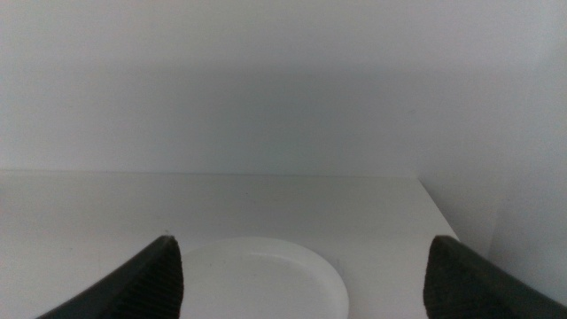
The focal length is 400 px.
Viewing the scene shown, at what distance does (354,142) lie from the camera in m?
0.639

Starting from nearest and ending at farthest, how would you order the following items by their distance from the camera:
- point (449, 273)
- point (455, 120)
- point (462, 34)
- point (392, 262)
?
1. point (449, 273)
2. point (392, 262)
3. point (462, 34)
4. point (455, 120)

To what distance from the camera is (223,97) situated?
0.617 meters

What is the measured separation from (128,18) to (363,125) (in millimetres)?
382

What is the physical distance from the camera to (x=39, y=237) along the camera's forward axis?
0.491 m

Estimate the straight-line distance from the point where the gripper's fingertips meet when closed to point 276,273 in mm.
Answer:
325

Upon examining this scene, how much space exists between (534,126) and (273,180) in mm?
395

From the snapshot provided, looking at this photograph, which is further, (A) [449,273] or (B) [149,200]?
(B) [149,200]

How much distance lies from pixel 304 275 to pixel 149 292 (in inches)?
13.79

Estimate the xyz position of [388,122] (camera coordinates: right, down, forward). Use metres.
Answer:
(0.173, -0.061, 0.625)

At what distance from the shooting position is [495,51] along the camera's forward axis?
579 mm

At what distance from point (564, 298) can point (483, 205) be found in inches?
7.65

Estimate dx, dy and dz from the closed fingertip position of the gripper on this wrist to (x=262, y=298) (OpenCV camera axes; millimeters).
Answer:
(-22, 102, 276)

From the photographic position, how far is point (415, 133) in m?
0.630

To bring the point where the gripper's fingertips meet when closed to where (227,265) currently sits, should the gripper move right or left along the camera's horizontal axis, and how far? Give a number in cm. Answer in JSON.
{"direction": "left", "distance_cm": 6.3}

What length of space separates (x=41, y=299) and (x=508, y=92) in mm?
656

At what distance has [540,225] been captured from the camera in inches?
22.19

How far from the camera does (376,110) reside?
61.8 cm

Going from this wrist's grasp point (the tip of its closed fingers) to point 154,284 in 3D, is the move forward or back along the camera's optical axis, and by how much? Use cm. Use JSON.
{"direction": "back", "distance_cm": 2.2}

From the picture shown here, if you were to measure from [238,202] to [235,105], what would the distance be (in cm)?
15.3

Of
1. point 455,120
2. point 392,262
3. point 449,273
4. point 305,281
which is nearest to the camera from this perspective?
point 449,273

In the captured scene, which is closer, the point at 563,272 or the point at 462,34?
the point at 563,272

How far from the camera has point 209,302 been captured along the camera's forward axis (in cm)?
38.8

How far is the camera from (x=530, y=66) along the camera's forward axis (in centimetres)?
58.5

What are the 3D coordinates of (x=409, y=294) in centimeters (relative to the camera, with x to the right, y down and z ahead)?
(13.3, 13.4, 40.6)

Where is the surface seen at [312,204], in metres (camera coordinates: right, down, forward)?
(0.050, 0.062, 0.580)

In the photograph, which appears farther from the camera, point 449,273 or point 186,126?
point 186,126
